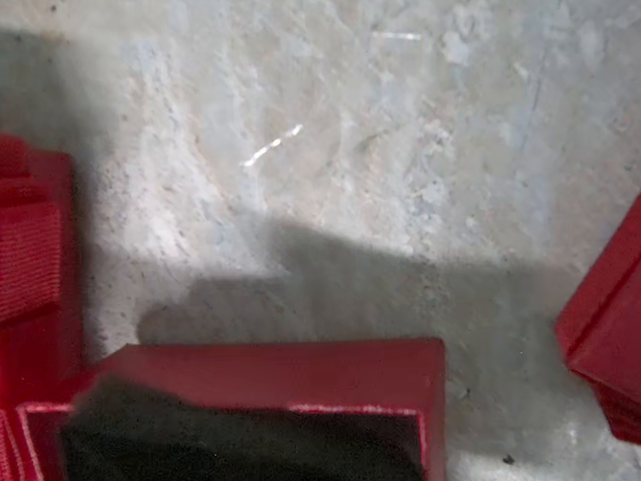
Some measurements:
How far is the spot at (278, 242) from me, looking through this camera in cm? about 11.6 centimeters
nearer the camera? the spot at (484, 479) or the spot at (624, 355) the spot at (624, 355)
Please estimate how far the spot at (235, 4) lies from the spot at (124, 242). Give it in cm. about 5.6 centimeters
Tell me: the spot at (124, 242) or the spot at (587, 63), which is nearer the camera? the spot at (587, 63)
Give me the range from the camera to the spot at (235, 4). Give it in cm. about 10.9 centimeters
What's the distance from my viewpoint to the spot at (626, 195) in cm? about 9.2 centimeters
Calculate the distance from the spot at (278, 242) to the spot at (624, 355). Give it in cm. about 7.2 centimeters
